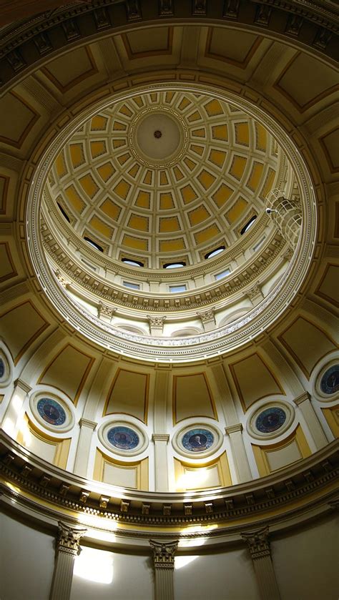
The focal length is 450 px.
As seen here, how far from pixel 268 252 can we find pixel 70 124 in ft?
40.1

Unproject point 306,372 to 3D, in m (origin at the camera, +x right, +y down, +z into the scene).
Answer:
(5.58, 2.97, 18.45)

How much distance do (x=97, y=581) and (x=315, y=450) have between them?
834 centimetres

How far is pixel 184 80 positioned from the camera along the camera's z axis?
1552cm

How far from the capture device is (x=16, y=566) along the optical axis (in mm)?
12586

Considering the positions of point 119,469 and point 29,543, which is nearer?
point 29,543

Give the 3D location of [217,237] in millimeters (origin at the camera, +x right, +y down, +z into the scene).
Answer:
(3178, -4096, 29797)

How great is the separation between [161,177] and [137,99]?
17.7 feet

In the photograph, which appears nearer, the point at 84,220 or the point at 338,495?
the point at 338,495

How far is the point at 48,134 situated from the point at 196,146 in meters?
17.6

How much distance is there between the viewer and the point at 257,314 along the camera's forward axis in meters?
20.0

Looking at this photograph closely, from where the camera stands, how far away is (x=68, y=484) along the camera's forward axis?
48.3 feet

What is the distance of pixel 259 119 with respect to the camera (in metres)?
17.1

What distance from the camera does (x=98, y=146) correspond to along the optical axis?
29812 mm

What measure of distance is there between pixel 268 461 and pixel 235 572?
4106 mm

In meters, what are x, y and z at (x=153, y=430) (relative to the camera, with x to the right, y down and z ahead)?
(-0.67, 5.44, 18.81)

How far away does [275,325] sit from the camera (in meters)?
18.9

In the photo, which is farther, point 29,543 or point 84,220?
point 84,220

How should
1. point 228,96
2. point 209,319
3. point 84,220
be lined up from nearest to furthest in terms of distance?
point 228,96
point 209,319
point 84,220

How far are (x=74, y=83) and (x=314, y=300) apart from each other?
11.9m

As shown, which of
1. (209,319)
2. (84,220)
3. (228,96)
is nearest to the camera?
(228,96)

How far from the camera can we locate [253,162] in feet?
93.5

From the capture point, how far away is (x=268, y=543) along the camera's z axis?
14398mm
